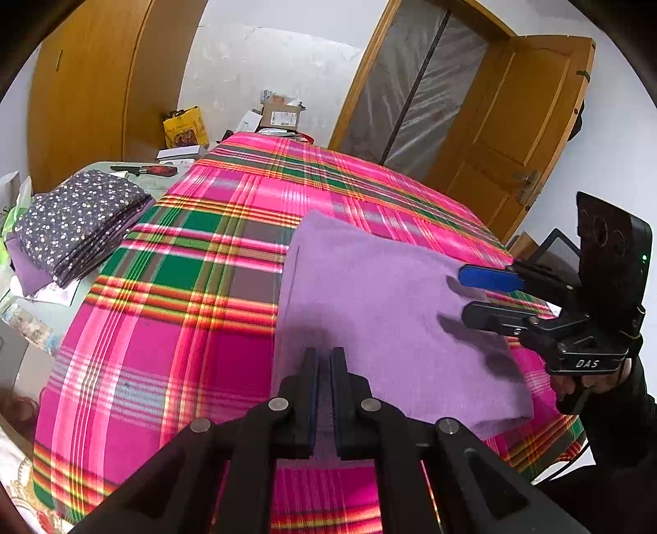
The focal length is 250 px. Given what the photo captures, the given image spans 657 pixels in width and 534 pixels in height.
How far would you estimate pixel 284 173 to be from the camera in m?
0.375

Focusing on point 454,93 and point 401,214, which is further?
point 454,93

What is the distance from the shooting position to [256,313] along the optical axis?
0.177m

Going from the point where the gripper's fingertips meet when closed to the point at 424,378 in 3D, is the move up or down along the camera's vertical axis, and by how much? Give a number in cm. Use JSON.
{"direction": "down", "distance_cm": 2.1}

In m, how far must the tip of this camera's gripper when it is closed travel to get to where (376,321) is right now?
0.047

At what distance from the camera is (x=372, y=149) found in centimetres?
158.4

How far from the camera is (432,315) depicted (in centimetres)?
17.6

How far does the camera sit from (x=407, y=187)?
0.586 meters

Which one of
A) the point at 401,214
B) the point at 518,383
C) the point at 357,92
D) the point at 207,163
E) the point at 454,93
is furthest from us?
the point at 454,93

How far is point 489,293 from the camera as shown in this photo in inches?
12.92

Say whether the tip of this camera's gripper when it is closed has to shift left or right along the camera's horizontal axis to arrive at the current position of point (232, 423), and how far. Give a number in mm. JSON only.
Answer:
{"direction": "left", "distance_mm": 31}

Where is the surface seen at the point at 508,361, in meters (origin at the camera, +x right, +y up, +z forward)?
(0.155, -0.062, 0.167)

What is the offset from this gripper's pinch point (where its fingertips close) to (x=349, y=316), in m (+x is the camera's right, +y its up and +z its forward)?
(0.015, 0.017, 0.028)

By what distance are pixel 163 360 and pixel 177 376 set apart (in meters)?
0.015

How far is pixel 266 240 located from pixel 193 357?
0.459 ft

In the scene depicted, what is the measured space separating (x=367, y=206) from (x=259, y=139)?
33.4 centimetres

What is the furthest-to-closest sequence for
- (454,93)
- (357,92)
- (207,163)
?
(454,93) > (357,92) > (207,163)

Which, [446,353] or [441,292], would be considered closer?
[446,353]

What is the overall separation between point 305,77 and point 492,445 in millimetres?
1538

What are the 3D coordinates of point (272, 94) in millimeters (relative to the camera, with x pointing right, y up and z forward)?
(-277, 1007, 1001)

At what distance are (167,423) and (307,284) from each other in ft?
0.411

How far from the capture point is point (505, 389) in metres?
0.146

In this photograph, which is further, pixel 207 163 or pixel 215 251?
pixel 207 163

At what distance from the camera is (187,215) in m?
0.230

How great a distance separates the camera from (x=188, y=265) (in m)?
0.186

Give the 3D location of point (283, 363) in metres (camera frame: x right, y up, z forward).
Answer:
(-0.023, -0.040, 0.128)

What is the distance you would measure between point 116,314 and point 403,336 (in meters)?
0.202
